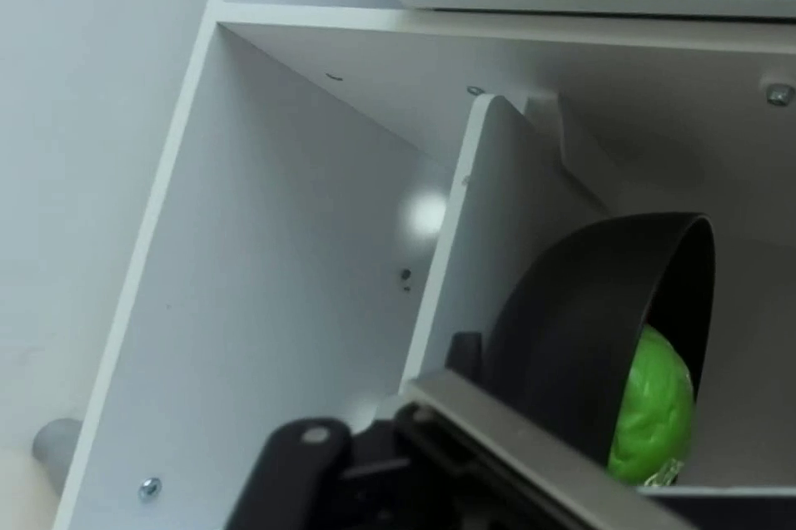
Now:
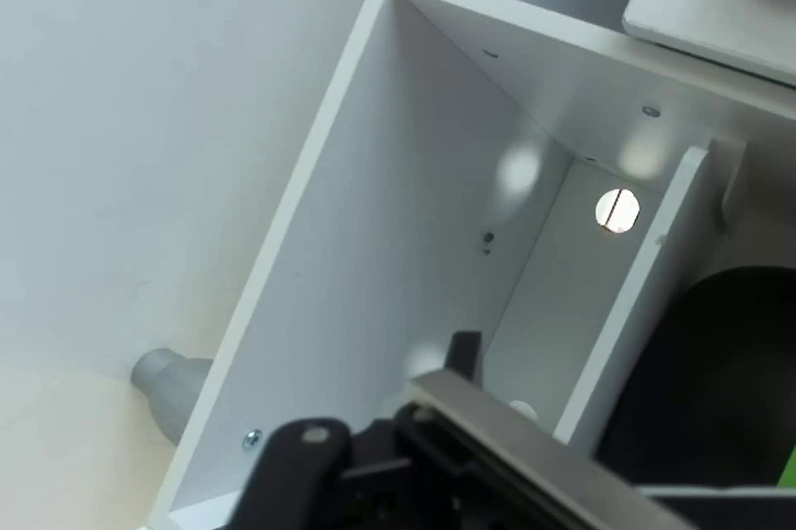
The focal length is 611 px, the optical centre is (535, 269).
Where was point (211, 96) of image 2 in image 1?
[80, 161]
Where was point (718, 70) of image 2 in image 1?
[487, 16]
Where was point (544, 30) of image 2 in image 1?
[343, 25]
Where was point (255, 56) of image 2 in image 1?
[123, 120]
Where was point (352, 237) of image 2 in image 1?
[230, 271]
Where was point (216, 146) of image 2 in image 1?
[94, 209]
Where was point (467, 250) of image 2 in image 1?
[383, 288]
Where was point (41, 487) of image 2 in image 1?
out of view
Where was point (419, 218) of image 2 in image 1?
[311, 252]
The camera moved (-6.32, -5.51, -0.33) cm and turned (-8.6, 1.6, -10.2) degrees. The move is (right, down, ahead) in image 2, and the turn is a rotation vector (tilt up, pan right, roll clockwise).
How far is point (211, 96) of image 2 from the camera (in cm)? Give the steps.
In image 1: (80, 161)
Lens distortion: small
With the camera's turn undone = (80, 161) rotated by (8.6, -1.6, 10.2) degrees = (66, -28)
Disparity in x = 66 − 211 = -145 px
Pixels from centre = 66 − 535 = -469 px
Depth = (focal length × move right − pixels from centre × move ahead) / disparity = (611 × (-6.32) − (-469) × (-0.33)) / (-145) = (-3861.52 − 154.77) / (-145) = -4016.29 / (-145) = 27.7 cm
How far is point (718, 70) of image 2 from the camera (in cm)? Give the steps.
In image 1: (487, 16)
Lens distortion: small
With the camera's turn undone = (487, 16) rotated by (8.6, -1.6, 10.2) degrees = (523, -106)
Disparity in x = 523 − 718 = -195 px
Pixels from centre = 523 − 535 = -12 px
Depth = (focal length × move right − pixels from centre × move ahead) / disparity = (611 × (-6.32) − (-12) × (-0.33)) / (-195) = (-3861.52 − 3.96) / (-195) = -3865.48 / (-195) = 19.8 cm
